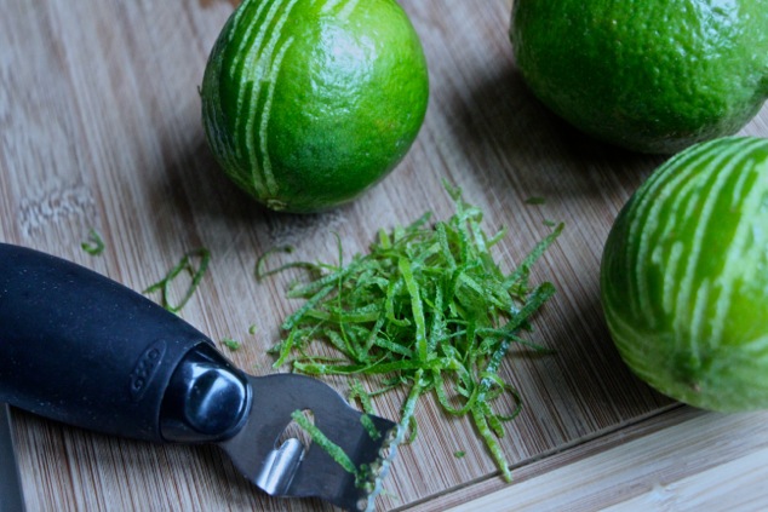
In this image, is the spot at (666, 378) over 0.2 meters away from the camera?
yes
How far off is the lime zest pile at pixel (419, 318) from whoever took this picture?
roughly 27.3 centimeters
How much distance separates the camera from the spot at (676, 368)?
roughly 24.4 centimeters
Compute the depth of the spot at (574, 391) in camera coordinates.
roughly 27.4 centimeters
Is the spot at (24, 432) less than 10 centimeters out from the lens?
no
